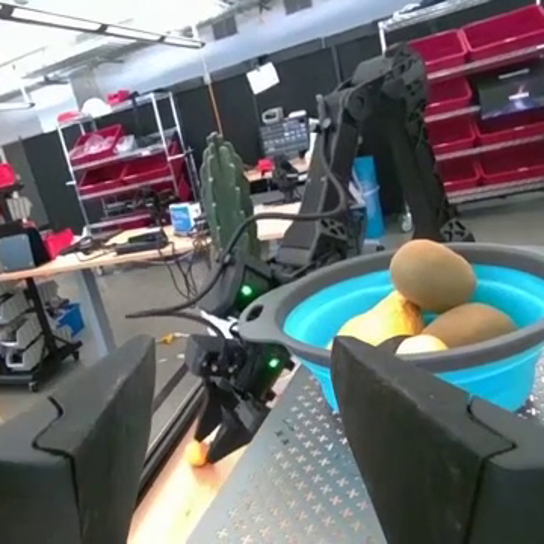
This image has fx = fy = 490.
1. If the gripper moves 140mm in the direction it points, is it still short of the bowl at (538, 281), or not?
Yes.
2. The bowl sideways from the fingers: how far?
221mm right.
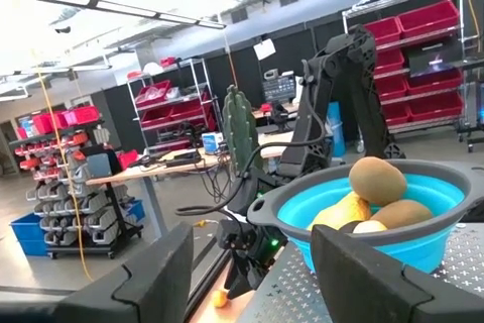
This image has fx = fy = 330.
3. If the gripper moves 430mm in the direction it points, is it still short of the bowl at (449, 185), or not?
No.
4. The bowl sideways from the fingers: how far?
217mm right.
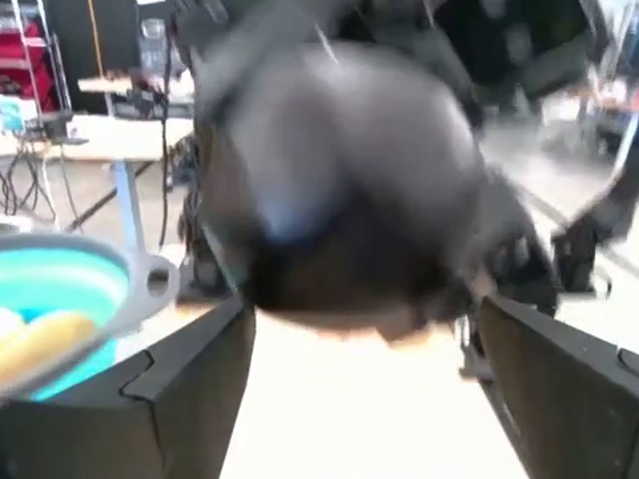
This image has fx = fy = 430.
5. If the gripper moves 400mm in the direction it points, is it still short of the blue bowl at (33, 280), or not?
No.
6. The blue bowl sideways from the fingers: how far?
234mm left.
